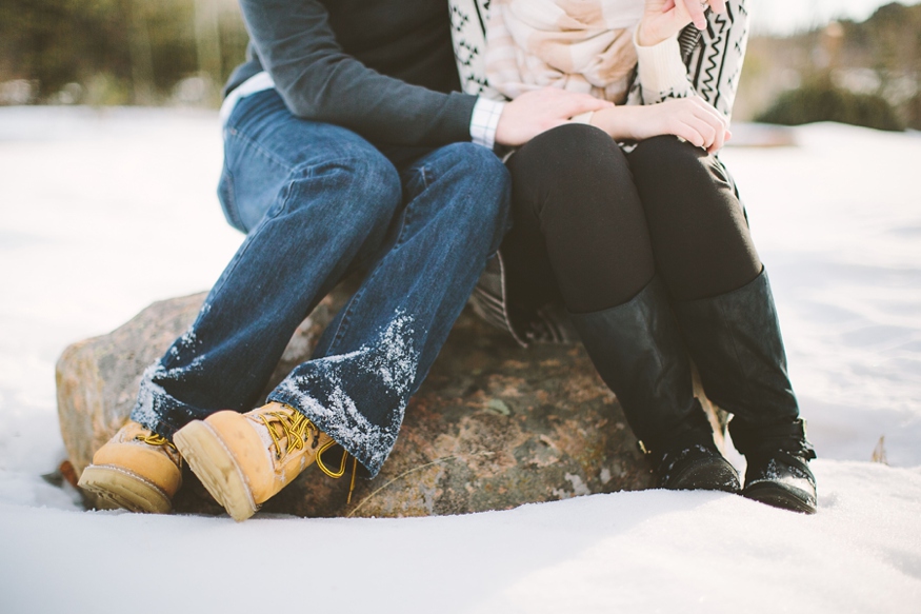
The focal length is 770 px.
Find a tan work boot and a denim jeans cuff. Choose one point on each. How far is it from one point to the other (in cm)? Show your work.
Tan work boot: pixel (252, 453), depth ≈ 143.3 cm
Denim jeans cuff: pixel (345, 429), depth ≈ 154.4 cm
Difference across the image ≈ 16.1 cm
Depth difference = 154.4 - 143.3 = 11.1 cm
Total distance = √(difference across the image² + depth difference²) = √(16.1² + 11.1²) = 19.6 cm
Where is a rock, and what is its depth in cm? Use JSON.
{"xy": [441, 436], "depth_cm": 187.0}
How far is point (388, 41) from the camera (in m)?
2.153
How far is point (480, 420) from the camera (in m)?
1.933
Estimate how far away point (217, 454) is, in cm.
140.6
